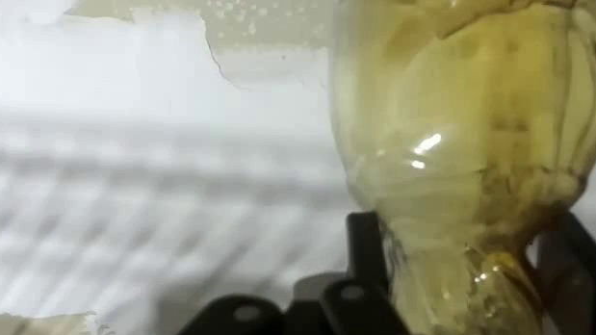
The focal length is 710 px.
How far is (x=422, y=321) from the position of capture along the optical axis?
15.0cm

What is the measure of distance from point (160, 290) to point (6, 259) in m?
0.108

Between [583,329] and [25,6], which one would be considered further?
[25,6]

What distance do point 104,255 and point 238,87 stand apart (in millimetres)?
137

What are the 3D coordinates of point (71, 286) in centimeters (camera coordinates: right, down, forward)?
(-14.4, 7.6, 46.0)

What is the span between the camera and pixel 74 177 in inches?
18.29

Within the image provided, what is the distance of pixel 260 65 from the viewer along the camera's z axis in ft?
1.444

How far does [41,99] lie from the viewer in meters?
0.472

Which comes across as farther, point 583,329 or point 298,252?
point 298,252

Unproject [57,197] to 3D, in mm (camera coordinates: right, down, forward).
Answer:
(-155, 20, 466)

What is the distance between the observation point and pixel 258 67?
17.34 inches

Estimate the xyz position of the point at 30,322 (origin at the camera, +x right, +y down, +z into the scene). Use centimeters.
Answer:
(-17.1, 9.9, 46.5)

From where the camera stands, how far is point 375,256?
0.141 m

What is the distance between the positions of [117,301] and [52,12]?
0.636ft

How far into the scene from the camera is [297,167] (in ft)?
1.416

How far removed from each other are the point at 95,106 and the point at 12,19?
0.084 m

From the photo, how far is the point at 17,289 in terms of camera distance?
469 millimetres

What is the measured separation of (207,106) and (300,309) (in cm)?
32.8

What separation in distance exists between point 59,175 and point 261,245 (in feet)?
0.467

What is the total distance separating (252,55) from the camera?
1.448 ft
